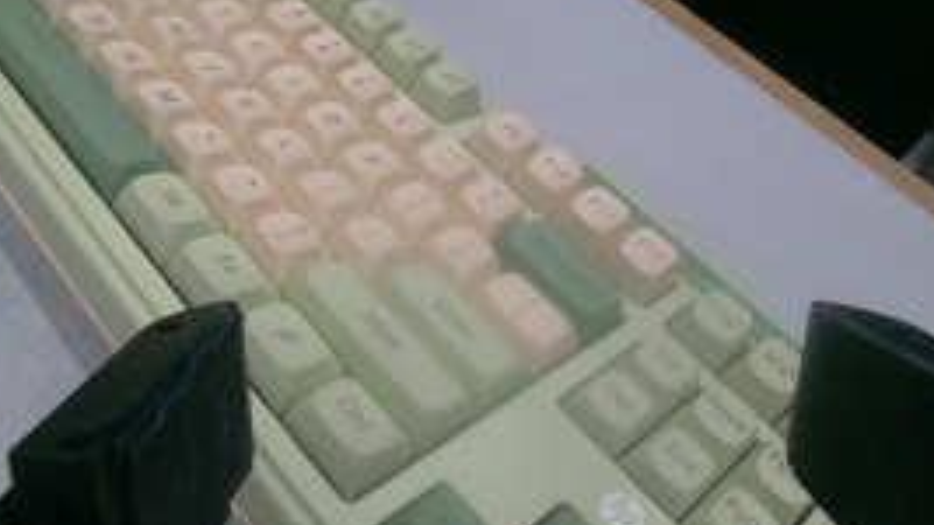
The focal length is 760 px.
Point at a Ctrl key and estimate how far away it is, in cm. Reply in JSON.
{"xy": [344, 432], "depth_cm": 15.0}
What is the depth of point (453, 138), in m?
0.220
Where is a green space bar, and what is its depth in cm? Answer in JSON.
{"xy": [99, 134], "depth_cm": 18.4}
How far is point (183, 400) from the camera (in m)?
0.079
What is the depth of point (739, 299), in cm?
22.6
